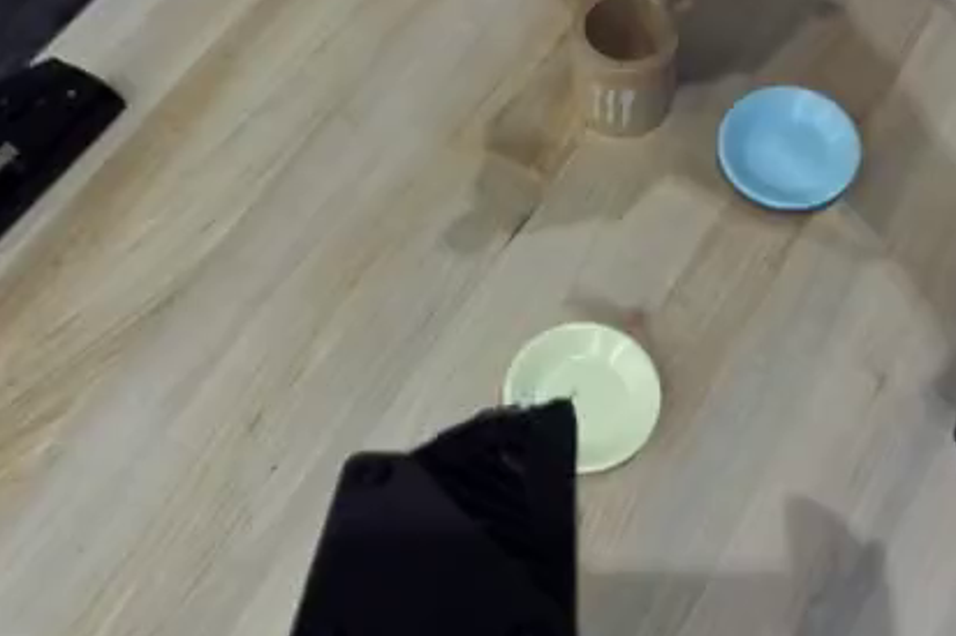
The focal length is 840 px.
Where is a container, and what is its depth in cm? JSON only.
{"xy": [630, 63], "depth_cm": 43.6}
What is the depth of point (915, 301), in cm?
45.1
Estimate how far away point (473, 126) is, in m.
0.492
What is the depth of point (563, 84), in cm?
50.0
